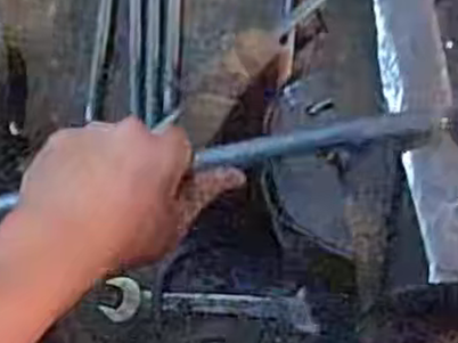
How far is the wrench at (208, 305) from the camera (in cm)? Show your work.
Opposite edges: (99, 300), (312, 311)
Real span across the view: about 22.3 cm
Apparent span = sqrt((312 - 99)^2 + (311 - 300)^2) = 213 px
Focal length: about 850 px
Distance = focal length * real span / apparent span = 850 * 22.3 / 213 = 89.0 cm
